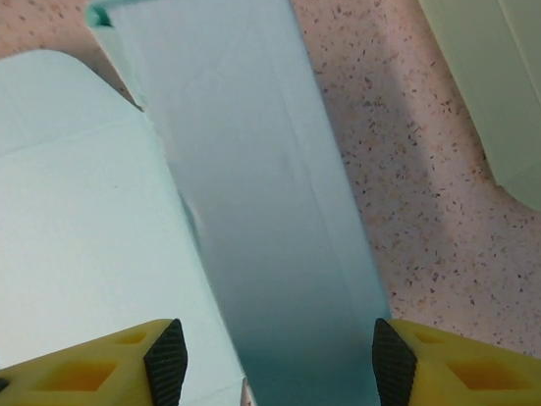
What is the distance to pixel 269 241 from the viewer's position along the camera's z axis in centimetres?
9.2

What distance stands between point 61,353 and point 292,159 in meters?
0.06

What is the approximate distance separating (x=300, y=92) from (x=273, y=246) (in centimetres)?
3.7

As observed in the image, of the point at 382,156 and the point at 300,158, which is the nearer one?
the point at 300,158

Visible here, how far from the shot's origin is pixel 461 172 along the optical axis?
20.6 centimetres

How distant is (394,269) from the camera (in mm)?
205

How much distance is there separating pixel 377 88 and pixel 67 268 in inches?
6.84

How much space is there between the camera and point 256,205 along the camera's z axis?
90 mm

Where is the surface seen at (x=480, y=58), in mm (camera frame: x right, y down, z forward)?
(107, -74, 191)

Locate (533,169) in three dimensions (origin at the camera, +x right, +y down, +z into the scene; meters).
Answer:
(0.140, -0.018, 0.201)

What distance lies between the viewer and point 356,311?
3.81 inches

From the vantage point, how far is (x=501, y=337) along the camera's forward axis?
0.22 metres

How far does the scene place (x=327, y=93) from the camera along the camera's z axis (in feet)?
0.62

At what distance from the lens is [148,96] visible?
84 millimetres

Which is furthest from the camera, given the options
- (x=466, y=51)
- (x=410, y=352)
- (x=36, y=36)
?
(x=466, y=51)

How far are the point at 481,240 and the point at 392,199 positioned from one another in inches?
2.33

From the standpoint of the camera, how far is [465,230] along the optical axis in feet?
0.69

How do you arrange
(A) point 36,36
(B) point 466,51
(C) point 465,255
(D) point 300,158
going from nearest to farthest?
(D) point 300,158 → (A) point 36,36 → (B) point 466,51 → (C) point 465,255

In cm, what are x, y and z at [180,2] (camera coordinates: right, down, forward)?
(-2.0, -4.4, 8.3)

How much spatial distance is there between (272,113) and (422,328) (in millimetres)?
58

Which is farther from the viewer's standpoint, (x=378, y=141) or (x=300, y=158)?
(x=378, y=141)

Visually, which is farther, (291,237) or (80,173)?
(80,173)

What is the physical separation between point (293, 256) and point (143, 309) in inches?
4.72
